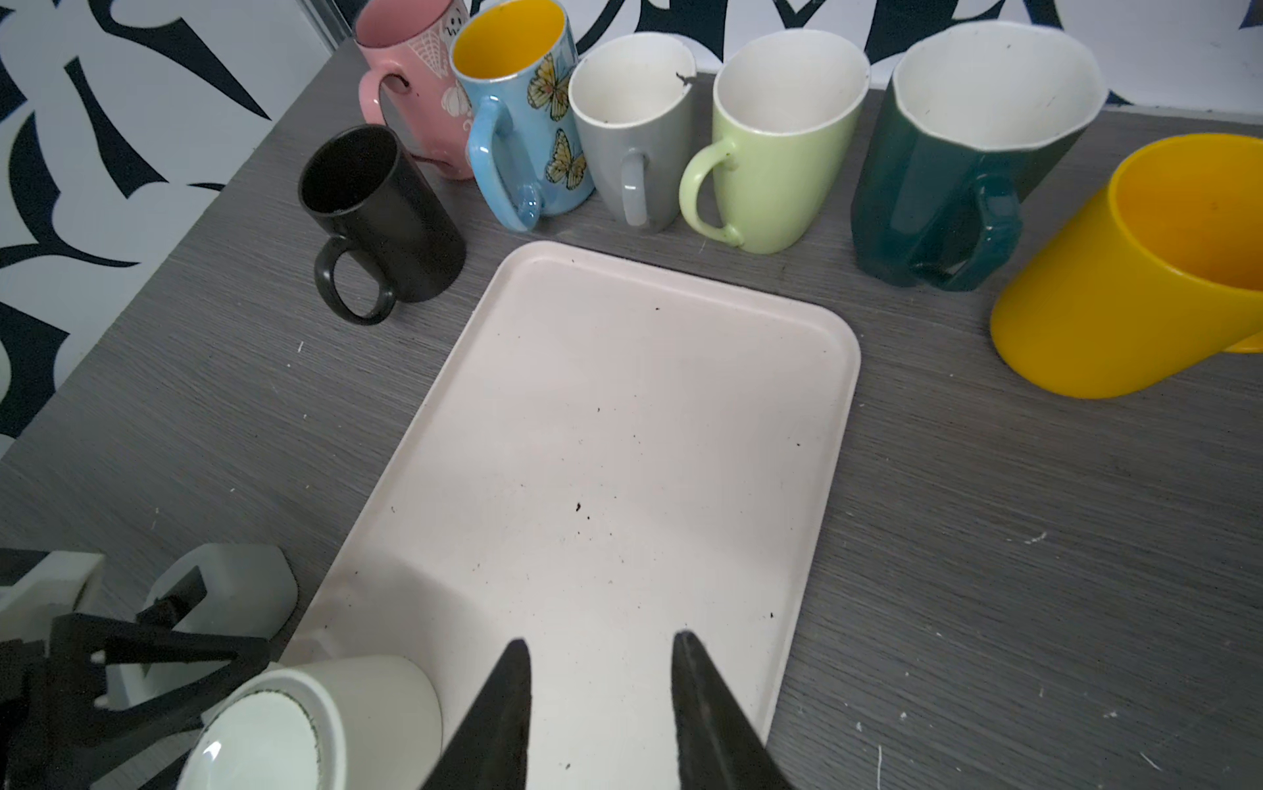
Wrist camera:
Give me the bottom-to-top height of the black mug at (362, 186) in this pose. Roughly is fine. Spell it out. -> Nine centimetres
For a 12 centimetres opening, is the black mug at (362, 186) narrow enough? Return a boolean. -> True
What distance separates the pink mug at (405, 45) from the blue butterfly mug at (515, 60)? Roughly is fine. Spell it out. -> Eight centimetres
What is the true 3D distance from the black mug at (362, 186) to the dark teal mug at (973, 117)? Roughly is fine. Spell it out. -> Forty centimetres
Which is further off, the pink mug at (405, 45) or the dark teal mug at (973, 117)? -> The pink mug
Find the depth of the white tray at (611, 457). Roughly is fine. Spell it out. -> Twenty-nine centimetres
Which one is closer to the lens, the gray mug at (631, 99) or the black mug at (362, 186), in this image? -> The gray mug
